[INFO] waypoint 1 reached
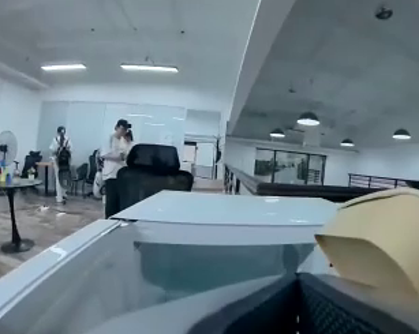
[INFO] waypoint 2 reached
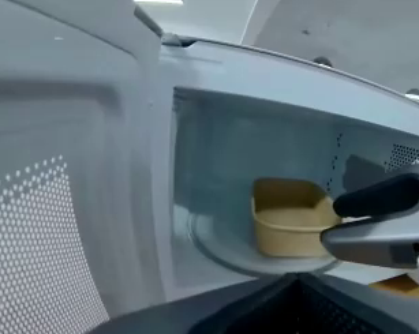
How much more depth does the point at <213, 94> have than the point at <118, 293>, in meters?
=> Approximately 0.05 metres
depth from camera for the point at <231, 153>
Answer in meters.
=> Approximately 0.42 metres
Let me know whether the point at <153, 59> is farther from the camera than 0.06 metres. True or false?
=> True
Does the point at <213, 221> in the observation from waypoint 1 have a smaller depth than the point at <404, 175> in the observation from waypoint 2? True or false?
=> False
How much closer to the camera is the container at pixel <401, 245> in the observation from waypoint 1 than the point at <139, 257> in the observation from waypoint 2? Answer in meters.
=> 0.05 metres
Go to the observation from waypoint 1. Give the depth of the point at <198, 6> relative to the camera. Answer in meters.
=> Approximately 3.10 metres
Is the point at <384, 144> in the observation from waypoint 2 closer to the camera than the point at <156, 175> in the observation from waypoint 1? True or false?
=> True
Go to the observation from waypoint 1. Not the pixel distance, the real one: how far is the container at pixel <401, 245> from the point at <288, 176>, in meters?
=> Approximately 6.79 metres
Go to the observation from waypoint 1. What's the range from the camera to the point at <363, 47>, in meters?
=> Approximately 2.58 metres
